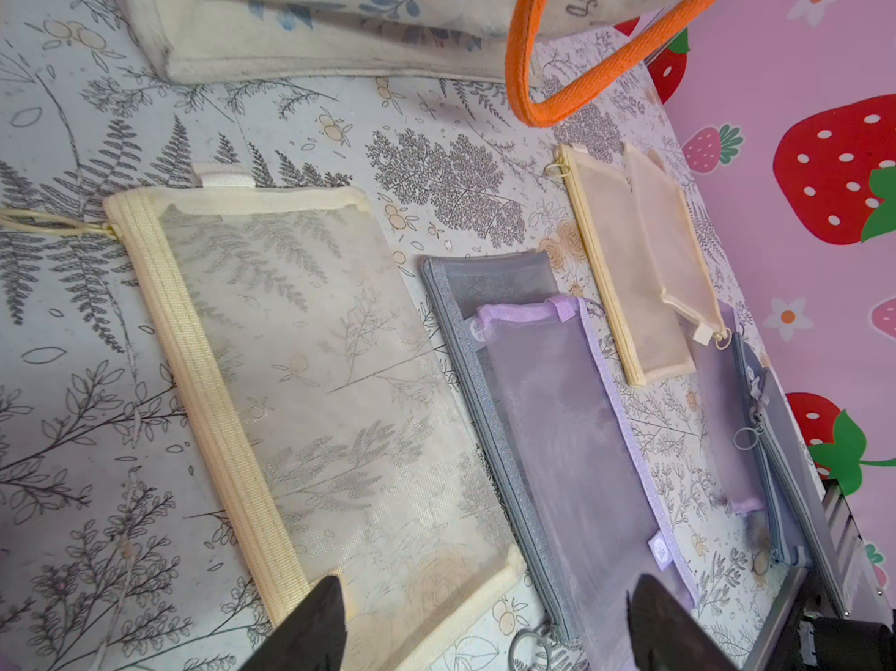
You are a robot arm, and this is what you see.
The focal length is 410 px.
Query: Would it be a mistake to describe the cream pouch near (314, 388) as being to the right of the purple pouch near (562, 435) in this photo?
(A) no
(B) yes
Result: (B)
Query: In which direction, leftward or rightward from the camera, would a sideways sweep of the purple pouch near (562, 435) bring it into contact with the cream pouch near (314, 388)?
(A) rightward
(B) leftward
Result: (B)
